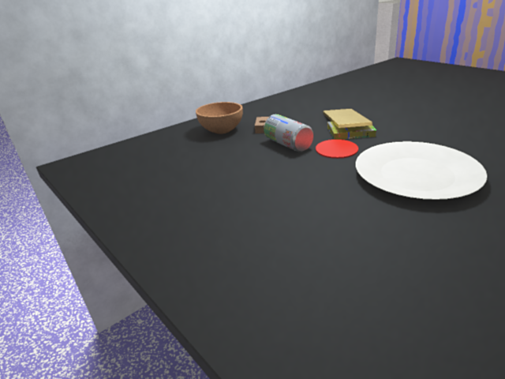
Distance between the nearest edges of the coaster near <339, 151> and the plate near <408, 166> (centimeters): 3.4
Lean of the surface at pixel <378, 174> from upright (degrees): 73
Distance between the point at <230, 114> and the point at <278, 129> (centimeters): 15.6
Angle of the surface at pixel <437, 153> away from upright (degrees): 72
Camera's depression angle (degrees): 30
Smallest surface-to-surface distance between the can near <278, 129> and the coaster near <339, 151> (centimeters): 1.5
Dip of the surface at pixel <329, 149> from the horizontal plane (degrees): 0
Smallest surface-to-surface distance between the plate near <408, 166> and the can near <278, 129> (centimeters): 13.2
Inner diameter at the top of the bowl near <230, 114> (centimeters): 11.8
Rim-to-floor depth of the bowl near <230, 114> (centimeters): 6.0
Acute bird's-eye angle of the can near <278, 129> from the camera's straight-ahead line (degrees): 32
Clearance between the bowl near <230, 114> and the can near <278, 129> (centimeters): 9.1
